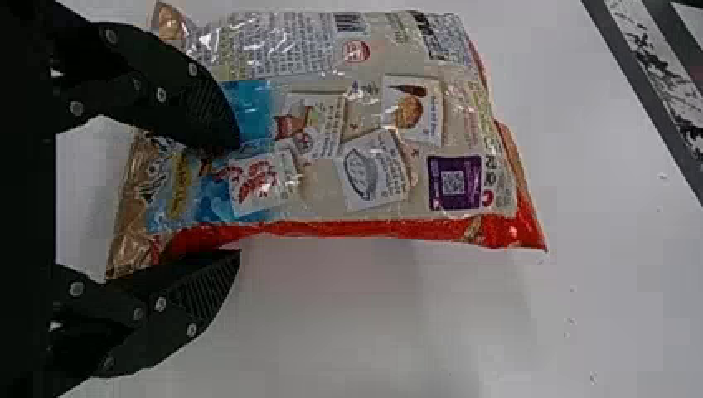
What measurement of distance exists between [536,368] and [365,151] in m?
0.174

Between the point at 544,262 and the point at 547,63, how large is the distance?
0.225 meters

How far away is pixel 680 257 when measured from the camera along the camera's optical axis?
1.014 ft

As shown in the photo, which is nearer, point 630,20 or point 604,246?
point 604,246

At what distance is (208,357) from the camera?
0.173 metres

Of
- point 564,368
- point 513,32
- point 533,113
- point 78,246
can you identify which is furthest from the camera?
point 513,32

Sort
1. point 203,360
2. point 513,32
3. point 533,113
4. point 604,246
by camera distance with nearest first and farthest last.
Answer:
point 203,360, point 604,246, point 533,113, point 513,32

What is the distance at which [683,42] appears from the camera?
7.533ft

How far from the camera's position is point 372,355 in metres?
0.197

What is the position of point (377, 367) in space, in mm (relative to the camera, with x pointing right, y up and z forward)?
(11, -93, 195)

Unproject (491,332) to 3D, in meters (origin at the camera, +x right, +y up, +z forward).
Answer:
(0.084, -0.085, 0.225)

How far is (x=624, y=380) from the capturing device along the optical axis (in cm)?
24.0

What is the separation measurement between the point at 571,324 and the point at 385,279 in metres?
0.139

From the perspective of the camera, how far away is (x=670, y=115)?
6.160 ft

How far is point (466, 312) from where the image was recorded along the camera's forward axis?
22.6 cm

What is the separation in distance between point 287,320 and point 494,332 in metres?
0.130

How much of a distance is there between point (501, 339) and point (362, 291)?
9.6 cm

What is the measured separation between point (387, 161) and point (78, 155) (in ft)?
0.609

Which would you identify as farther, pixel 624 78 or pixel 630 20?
pixel 630 20

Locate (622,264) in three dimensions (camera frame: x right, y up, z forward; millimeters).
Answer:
(212, -54, 285)

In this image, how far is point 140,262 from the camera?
175 mm

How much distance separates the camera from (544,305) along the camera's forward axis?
0.807 ft

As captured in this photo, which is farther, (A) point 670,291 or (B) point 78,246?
(A) point 670,291
